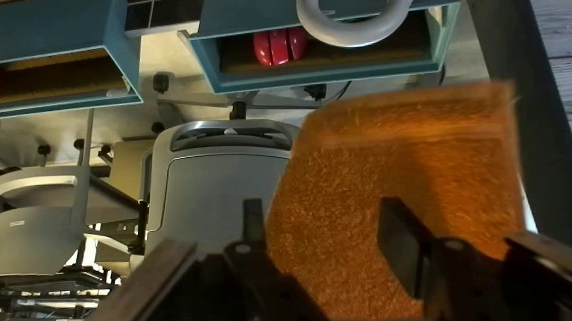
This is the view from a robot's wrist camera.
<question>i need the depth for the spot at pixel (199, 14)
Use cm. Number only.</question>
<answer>52</answer>
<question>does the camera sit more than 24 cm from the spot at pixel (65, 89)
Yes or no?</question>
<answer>yes</answer>
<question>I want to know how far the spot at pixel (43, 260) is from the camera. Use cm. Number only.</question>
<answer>126</answer>
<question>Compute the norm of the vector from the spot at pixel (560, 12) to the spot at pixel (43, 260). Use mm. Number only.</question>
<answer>1388</answer>
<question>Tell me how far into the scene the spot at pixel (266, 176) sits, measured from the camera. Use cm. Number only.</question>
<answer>117</answer>
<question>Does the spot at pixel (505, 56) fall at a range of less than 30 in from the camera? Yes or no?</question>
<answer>yes</answer>
